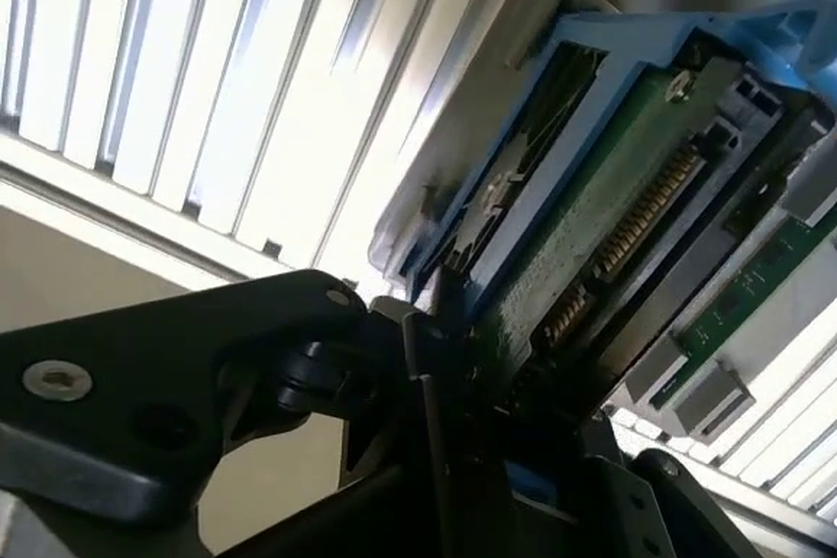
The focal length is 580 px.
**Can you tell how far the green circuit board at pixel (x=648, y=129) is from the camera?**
103 millimetres

